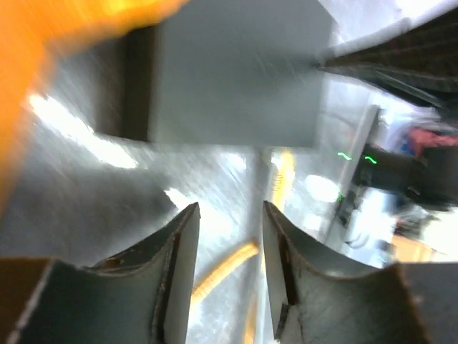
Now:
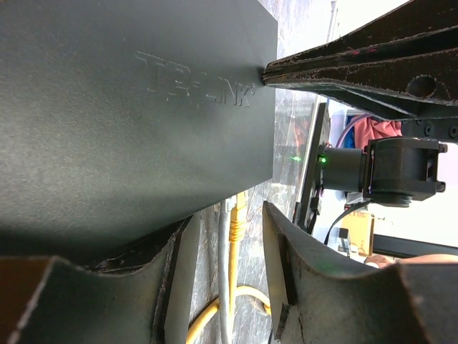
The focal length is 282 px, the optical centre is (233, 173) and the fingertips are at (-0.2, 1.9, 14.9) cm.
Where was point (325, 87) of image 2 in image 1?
[367, 73]
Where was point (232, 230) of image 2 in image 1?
[276, 181]
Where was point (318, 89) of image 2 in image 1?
[362, 76]
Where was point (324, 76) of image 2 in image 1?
[364, 60]
